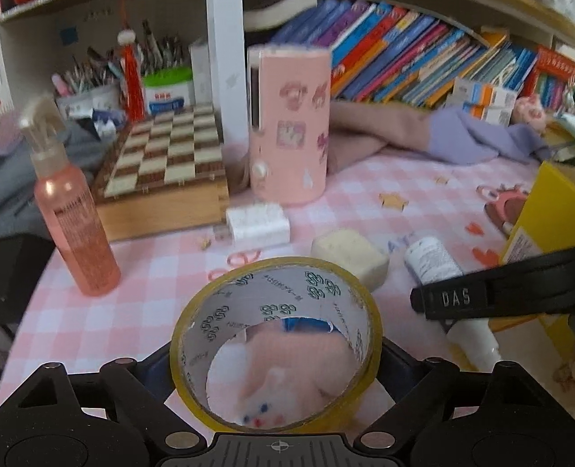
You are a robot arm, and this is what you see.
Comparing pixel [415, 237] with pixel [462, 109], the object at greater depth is pixel [462, 109].
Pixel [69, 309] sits 24.1 centimeters from the camera.
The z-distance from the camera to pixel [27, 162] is 32.0 centimeters.
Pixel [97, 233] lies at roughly 23.3 centimeters from the camera.
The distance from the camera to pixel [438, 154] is 46.2 centimeters.
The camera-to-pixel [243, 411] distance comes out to 18.6 centimeters.
